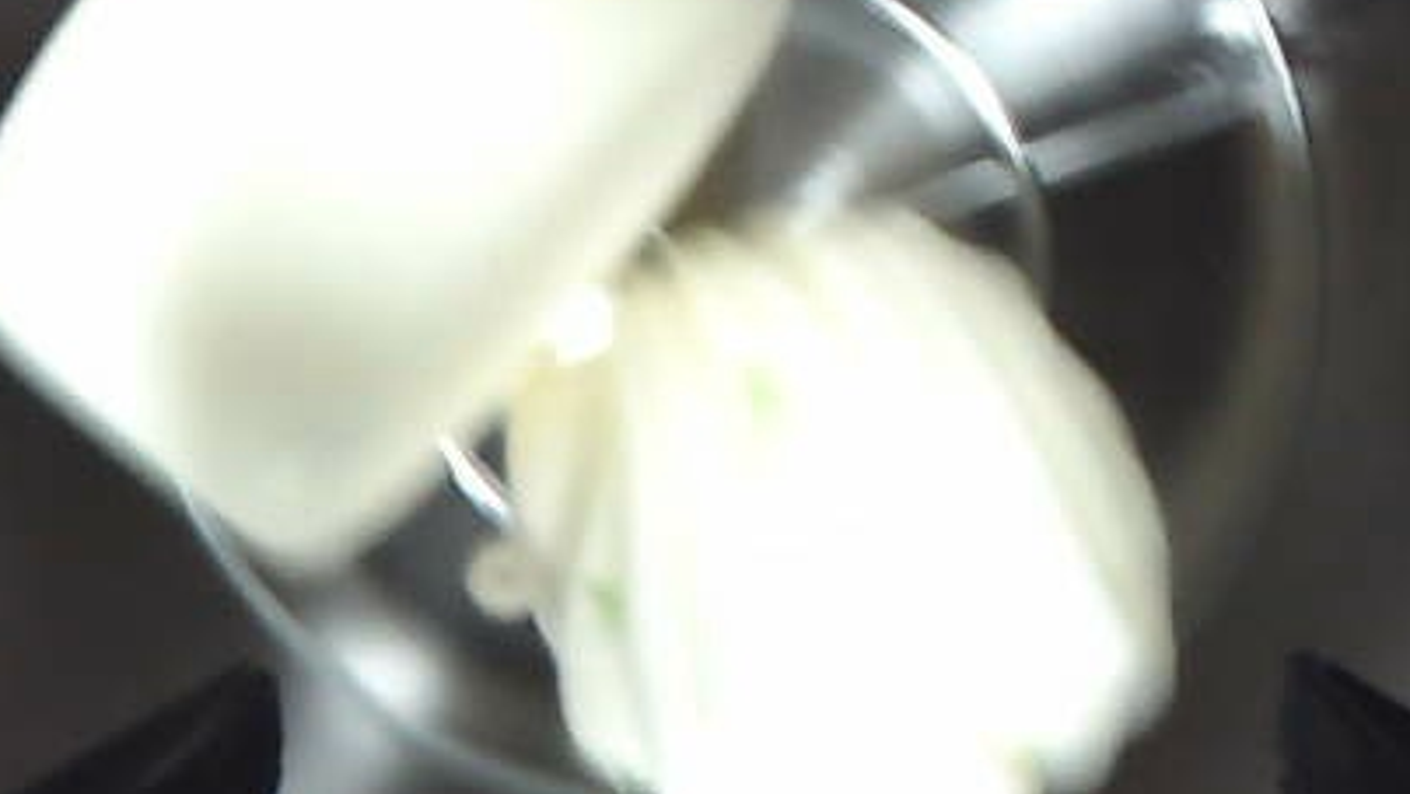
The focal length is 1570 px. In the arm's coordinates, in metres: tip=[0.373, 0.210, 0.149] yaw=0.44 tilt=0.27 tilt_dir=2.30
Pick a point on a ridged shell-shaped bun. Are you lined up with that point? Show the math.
Ridged shell-shaped bun: pixel (841, 554)
Going straight down, the gripper lands at: (810, 618)
Offset right in the picture ~ 0.003 m
Offset up in the picture ~ 0.006 m
Picture right, in the arm's axes = (cos(yaw), sin(yaw)) = (cos(0.44), sin(0.44)) = (0.905, 0.426)
Picture up, in the arm's axes = (-sin(yaw), cos(yaw)) = (-0.426, 0.905)
Move = offset right * picture right + offset up * picture up = 0.003 * (0.905, 0.426) + 0.006 * (-0.426, 0.905) = (0.000, 0.007) m
Goal = tip + move = (0.373, 0.210) + (0.000, 0.007) = (0.373, 0.217) m
Distance to move = sqrt(0.000**2 + 0.007**2) = 0.007 m
Lined up (within 0.02 m)? 0.007 < 0.02, so yes
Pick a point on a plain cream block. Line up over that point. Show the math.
Plain cream block: pixel (372, 113)
Going straight down, the gripper lands at: (810, 618)
Offset right in the picture ~ -0.038 m
Offset up in the picture ~ 0.047 m
Picture right, in the arm's axes = (cos(yaw), sin(yaw)) = (cos(0.44), sin(0.44)) = (0.905, 0.426)
Picture up, in the arm's axes = (-sin(yaw), cos(yaw)) = (-0.426, 0.905)
Move = offset right * picture right + offset up * picture up = -0.038 * (0.905, 0.426) + 0.047 * (-0.426, 0.905) = (-0.054, 0.026) m
Goal = tip + move = (0.373, 0.210) + (-0.054, 0.026) = (0.319, 0.236) m
Distance to move = sqrt((-0.054)**2 + 0.026**2) = 0.060 m
Already lined up (within 0.02 m)? 0.060 >= 0.02, so no
